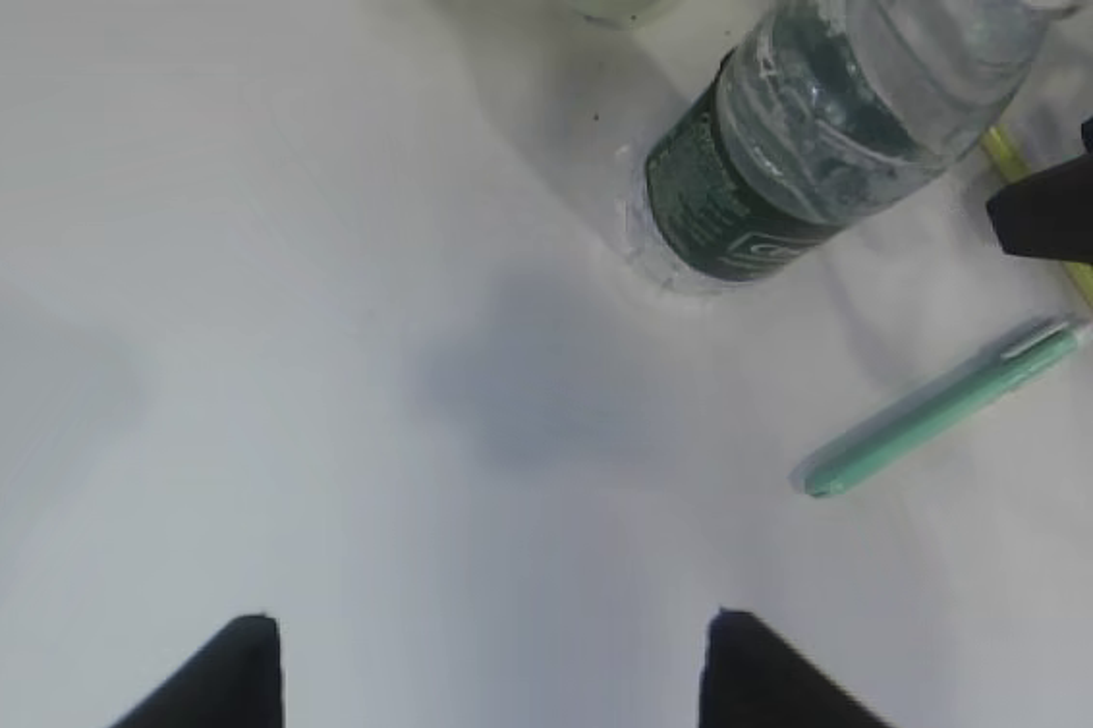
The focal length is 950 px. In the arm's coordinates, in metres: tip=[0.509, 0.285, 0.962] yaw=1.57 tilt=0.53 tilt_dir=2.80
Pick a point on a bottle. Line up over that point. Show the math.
Bottle: pixel (846, 101)
Going straight down, the gripper lands at: (371, 605)
Error right in the image ≈ 0.097 m
Error up in the image ≈ 0.122 m
Image right, in the arm's axes = (cos(yaw), sin(yaw)) = (cos(1.57), sin(1.57)) = (0.001, 1.000)
Image up, in the arm's axes = (-sin(yaw), cos(yaw)) = (-1.000, 0.001)
Move = error right × image right + error up × image up = 0.097 × (0.001, 1.000) + 0.122 × (-1.000, 0.001) = (-0.122, 0.097) m
New position = tip + move = (0.509, 0.285) + (-0.122, 0.097) = (0.387, 0.382) m
Length of the move = √((-0.122)² + 0.097²) = 0.156 m
Already lined up (within 0.02 m)? 0.156 ≥ 0.02, so no
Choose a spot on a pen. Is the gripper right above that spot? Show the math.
Pen: pixel (1022, 362)
Going straight down, the gripper lands at: (371, 605)
Error right in the image ≈ 0.231 m
Error up in the image ≈ 0.088 m
Image right, in the arm's axes = (cos(yaw), sin(yaw)) = (cos(1.57), sin(1.57)) = (0.001, 1.000)
Image up, in the arm's axes = (-sin(yaw), cos(yaw)) = (-1.000, 0.001)
Move = error right × image right + error up × image up = 0.231 × (0.001, 1.000) + 0.088 × (-1.000, 0.001) = (-0.088, 0.231) m
New position = tip + move = (0.509, 0.285) + (-0.088, 0.231) = (0.421, 0.516) m
Length of the move = √((-0.088)² + 0.231²) = 0.247 m
Lined up (within 0.02 m)? 0.247 ≥ 0.02, so no
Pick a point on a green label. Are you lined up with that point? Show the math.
Green label: pixel (713, 217)
Going straight down, the gripper lands at: (371, 605)
Error right in the image ≈ 0.091 m
Error up in the image ≈ 0.114 m
Image right, in the arm's axes = (cos(yaw), sin(yaw)) = (cos(1.57), sin(1.57)) = (0.001, 1.000)
Image up, in the arm's axes = (-sin(yaw), cos(yaw)) = (-1.000, 0.001)
Move = error right × image right + error up × image up = 0.091 × (0.001, 1.000) + 0.114 × (-1.000, 0.001) = (-0.114, 0.091) m
New position = tip + move = (0.509, 0.285) + (-0.114, 0.091) = (0.395, 0.376) m
Length of the move = √((-0.114)² + 0.091²) = 0.146 m
Lined up (within 0.02 m)? 0.146 ≥ 0.02, so no
